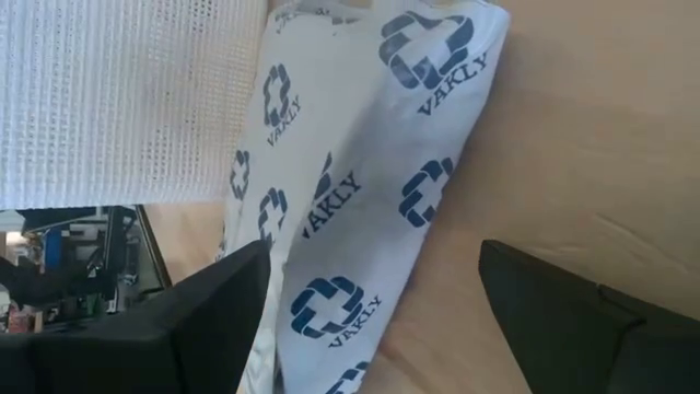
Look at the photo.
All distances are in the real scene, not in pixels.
Prompt: How far does the spot at (14, 178) sit from the spot at (655, 306)? Roughly is fine.
Response: about 23 centimeters

Prompt: How far does the spot at (221, 273) sit from the spot at (188, 316)? Roughly is fine.
Response: about 2 centimeters

Prompt: How far does the spot at (638, 55) sit from the spot at (431, 254)? Roughly is fine.
Response: about 8 centimeters

